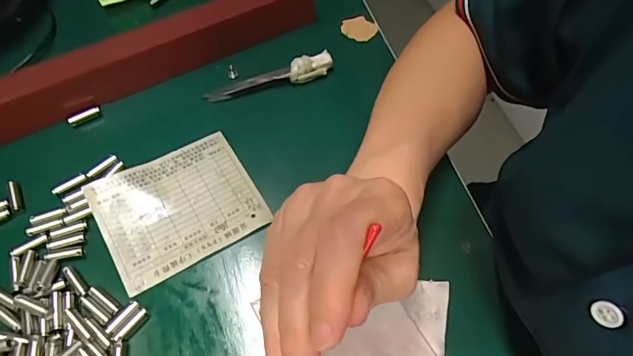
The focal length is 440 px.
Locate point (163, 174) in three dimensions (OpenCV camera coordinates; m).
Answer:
(-0.114, -0.002, 0.322)

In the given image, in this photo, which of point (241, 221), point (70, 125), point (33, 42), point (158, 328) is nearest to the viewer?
point (158, 328)

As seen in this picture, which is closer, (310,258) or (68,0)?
(310,258)

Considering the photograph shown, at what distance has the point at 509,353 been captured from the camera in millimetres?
267

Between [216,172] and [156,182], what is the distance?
4.4 cm

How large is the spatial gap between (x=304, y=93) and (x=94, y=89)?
16.8 centimetres

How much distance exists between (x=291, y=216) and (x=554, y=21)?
0.186 meters

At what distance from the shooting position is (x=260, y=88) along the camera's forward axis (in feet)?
1.186

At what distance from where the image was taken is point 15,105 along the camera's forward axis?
1.043 feet

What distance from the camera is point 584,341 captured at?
173 millimetres

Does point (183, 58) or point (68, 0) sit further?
point (68, 0)

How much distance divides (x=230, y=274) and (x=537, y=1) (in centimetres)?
24.3

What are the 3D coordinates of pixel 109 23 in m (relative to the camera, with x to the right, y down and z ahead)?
(-0.192, -0.142, 0.407)

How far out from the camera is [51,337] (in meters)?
0.258

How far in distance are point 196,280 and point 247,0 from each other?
22.2 centimetres

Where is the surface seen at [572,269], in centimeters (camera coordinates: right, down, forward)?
(10.3, 3.7, 17.9)

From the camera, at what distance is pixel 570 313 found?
0.579 feet

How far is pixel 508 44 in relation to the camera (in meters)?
0.277

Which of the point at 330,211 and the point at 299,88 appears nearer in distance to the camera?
the point at 330,211

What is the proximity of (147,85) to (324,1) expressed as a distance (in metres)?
0.167

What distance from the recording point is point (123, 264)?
11.32 inches

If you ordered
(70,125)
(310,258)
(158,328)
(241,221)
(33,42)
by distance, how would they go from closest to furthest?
(310,258) < (158,328) < (241,221) < (70,125) < (33,42)

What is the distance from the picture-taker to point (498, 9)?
0.906ft
